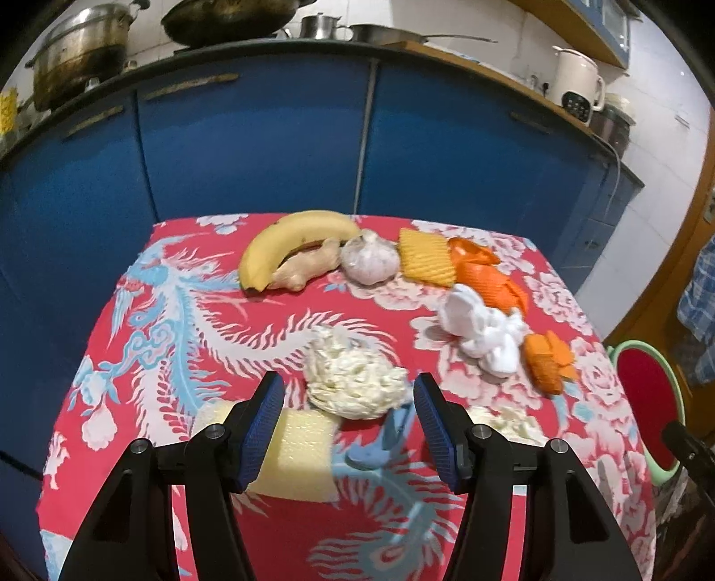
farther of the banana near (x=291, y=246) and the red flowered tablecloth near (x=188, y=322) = banana
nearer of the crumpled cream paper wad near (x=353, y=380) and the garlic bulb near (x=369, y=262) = crumpled cream paper wad
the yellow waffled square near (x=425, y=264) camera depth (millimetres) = 259
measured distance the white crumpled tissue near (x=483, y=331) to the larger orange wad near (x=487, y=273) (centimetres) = 7.3
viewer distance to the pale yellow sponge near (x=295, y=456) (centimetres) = 13.1
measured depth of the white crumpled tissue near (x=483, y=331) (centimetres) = 18.7
